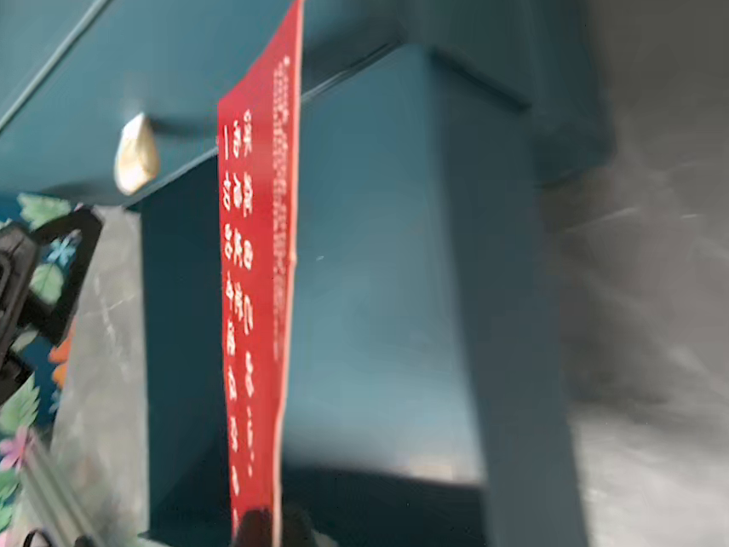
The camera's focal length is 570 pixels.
Question: Checking: how far is the small pale knob at pixel (134, 148) from my camera right now?
Answer: Around 186 millimetres

Question: Say the depth of the spot at pixel (576, 293).
Answer: Around 285 millimetres

Question: does the spot at pixel (57, 357) sit further than 550 millimetres away from the lens
Yes or no?
Answer: Yes

Question: Checking: how far is the spot at pixel (662, 140) from my camera right now?
Answer: Around 268 millimetres

Question: Based on this photo, what's the distance between the small pale knob at pixel (134, 148) and the spot at pixel (627, 341)?
Answer: Around 214 millimetres

Question: Tell me if the spot at pixel (634, 294) is nearer to the camera than 400 millimetres. Yes or no?
Answer: Yes

Question: Now find how far the spot at pixel (715, 336) is from the spot at pixel (662, 140).
Answer: Around 76 millimetres

